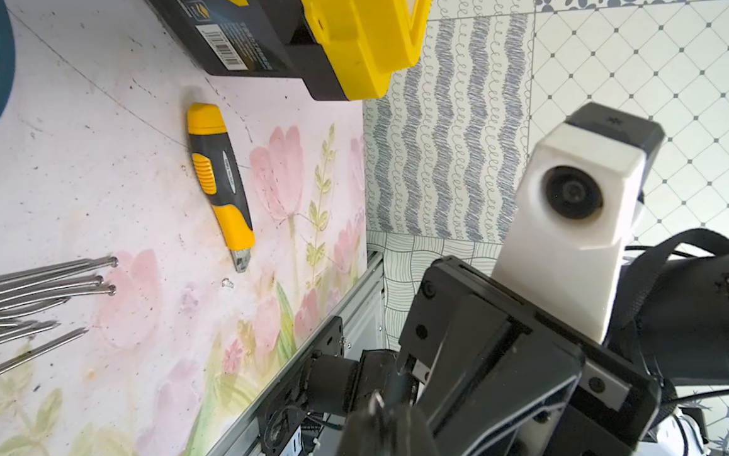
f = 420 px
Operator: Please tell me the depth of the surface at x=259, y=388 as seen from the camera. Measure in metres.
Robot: about 0.474 m
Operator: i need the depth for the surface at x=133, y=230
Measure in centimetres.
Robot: about 30.7 cm
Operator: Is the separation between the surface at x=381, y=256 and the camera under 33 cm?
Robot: no
